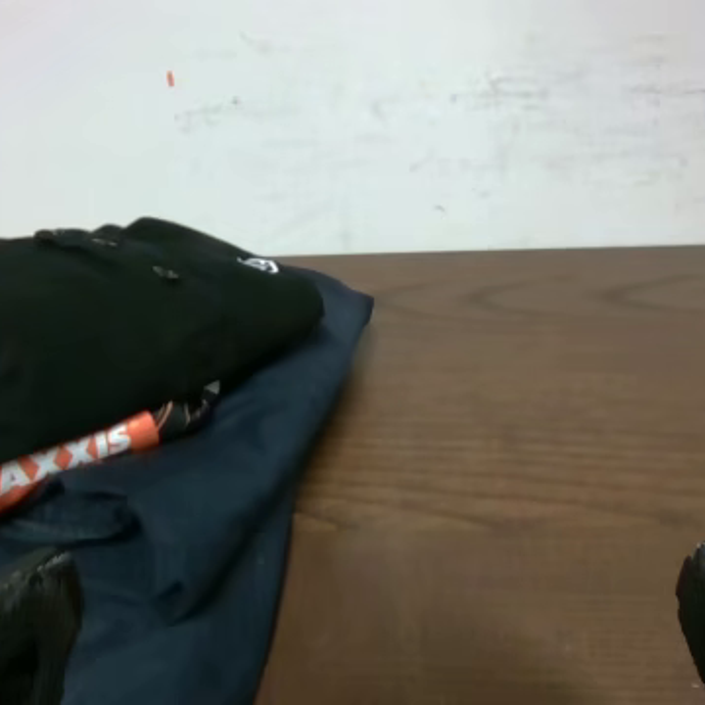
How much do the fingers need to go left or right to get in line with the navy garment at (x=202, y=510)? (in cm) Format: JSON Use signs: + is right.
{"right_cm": -6.8}
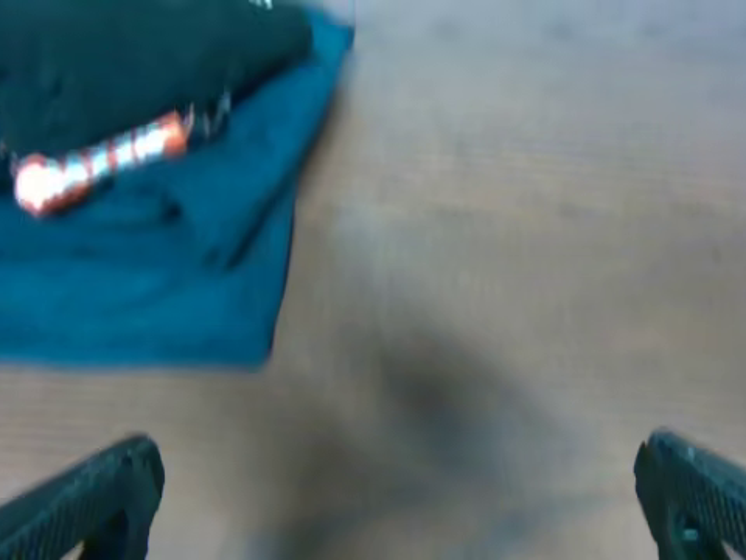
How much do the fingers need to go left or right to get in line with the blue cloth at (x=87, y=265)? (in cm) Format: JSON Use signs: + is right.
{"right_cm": -16.5}
